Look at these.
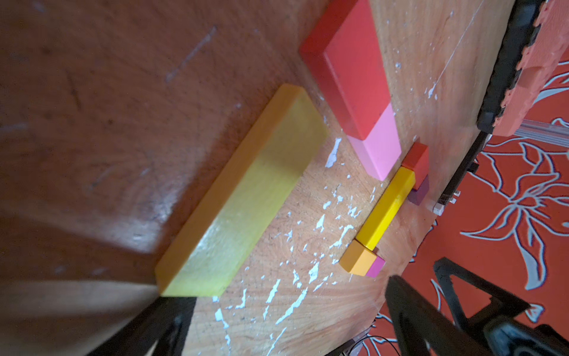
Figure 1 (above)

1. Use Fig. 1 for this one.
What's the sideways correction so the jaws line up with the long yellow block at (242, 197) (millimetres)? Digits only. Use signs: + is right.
-18
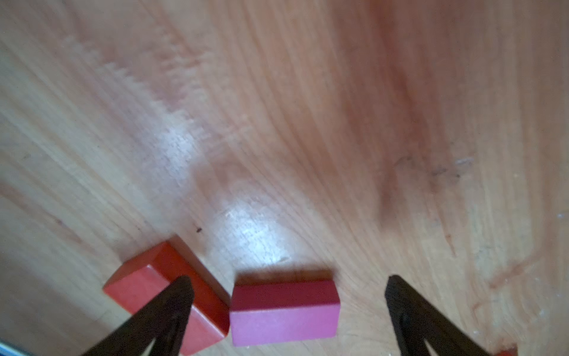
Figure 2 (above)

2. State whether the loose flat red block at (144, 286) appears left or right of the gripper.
left
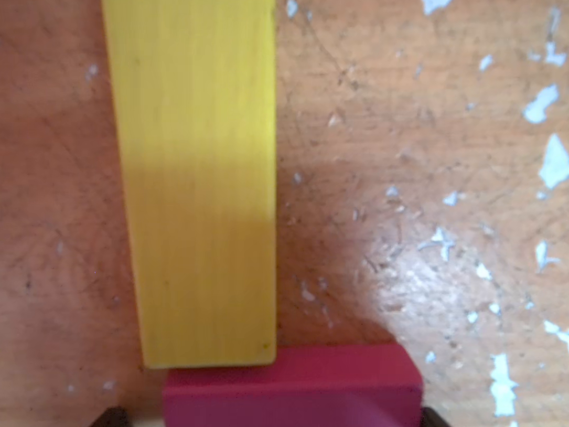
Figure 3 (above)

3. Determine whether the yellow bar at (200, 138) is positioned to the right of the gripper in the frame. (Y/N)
N
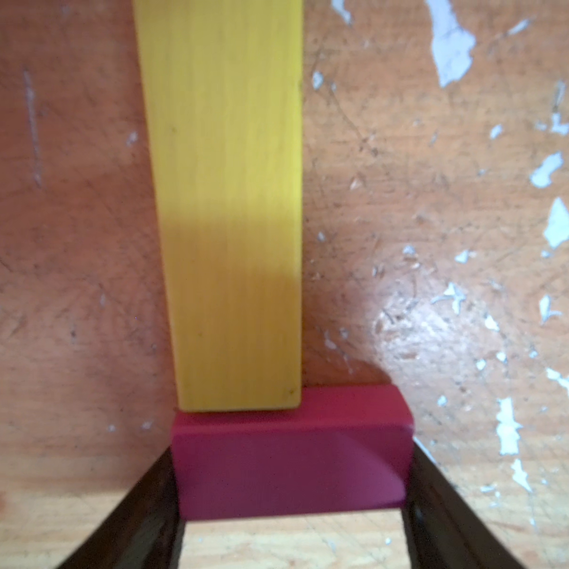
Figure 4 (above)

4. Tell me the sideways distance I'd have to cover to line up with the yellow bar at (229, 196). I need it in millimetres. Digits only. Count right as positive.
-12
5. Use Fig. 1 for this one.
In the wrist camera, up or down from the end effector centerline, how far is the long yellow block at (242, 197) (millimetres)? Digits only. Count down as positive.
-45
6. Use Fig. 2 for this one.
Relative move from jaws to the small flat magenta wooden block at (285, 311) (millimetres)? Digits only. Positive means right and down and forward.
(-2, +24, +3)
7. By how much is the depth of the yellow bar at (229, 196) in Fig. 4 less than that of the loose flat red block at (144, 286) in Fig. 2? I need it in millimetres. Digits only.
31
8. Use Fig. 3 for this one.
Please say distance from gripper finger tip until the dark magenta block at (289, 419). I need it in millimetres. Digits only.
18
